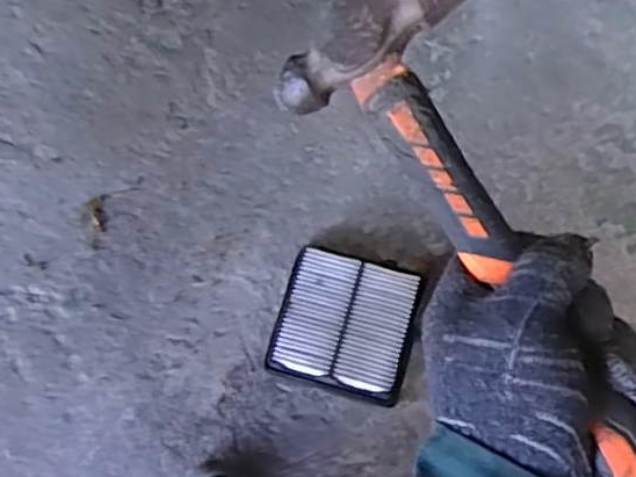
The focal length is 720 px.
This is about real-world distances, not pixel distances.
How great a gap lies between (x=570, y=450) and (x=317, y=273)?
0.588 m

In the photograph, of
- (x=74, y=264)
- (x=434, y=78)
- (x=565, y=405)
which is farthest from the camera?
(x=434, y=78)

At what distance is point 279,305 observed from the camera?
89.6 cm

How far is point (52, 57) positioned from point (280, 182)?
369mm

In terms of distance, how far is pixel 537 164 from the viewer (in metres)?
0.926

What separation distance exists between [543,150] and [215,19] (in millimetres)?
480

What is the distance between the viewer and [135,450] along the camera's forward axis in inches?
33.08

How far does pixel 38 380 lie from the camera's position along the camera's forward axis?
2.870 feet

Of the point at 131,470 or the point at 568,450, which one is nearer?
the point at 568,450

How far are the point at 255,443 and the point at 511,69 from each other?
595mm

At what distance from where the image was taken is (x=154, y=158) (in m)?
0.967

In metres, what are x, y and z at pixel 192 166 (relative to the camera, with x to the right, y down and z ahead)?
(-0.162, -0.090, 0.961)

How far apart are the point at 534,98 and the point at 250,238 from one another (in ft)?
1.370

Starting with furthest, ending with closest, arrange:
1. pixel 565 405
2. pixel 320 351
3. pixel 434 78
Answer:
1. pixel 434 78
2. pixel 320 351
3. pixel 565 405

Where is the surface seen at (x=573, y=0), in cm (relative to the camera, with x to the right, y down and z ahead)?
(35.4, -32.4, 102.5)

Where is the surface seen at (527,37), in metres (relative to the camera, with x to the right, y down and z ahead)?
(0.288, -0.271, 1.014)

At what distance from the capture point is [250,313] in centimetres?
89.1

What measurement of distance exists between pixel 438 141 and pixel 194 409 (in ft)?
1.955

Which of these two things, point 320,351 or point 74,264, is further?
point 74,264

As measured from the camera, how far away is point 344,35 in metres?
0.358

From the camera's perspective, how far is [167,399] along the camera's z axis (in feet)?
2.811

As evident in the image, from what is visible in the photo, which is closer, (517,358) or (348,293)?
(517,358)

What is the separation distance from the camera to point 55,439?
0.852m
